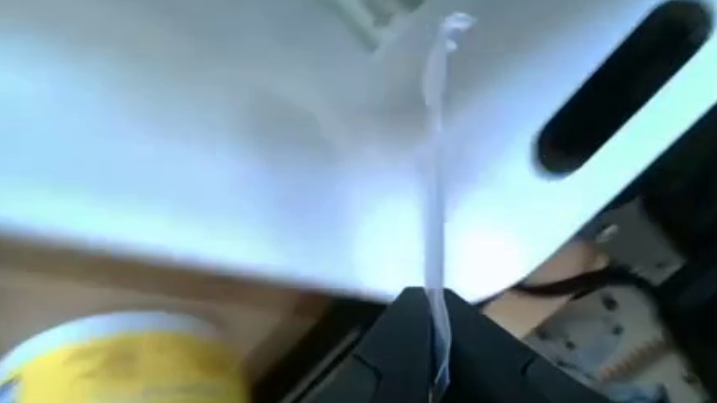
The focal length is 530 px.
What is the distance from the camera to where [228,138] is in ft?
0.607

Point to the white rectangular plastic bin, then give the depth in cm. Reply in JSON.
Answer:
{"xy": [177, 135], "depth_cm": 17.8}

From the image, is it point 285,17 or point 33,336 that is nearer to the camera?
point 285,17

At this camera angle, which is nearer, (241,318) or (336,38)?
(336,38)

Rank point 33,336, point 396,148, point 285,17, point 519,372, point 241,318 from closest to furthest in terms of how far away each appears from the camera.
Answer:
point 519,372 → point 285,17 → point 396,148 → point 33,336 → point 241,318

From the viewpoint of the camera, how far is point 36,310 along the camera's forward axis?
216 millimetres

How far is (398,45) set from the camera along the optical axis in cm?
17.6

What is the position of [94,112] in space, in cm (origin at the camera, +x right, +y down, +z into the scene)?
(-7.9, -2.7, 16.4)

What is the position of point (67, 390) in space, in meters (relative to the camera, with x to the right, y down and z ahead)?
(-0.108, 0.070, 0.199)

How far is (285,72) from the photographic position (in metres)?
0.174

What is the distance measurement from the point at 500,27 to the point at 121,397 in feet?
0.614

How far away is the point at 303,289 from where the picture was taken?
10.53 inches

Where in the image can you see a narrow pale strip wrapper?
[434, 167]

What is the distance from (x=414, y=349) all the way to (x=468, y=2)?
0.426 feet

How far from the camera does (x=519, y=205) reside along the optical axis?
0.161 meters

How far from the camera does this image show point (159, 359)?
0.697 ft

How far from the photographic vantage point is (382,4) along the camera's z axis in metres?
0.164

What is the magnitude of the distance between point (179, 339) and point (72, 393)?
0.042 metres

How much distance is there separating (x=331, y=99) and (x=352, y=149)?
0.077 feet
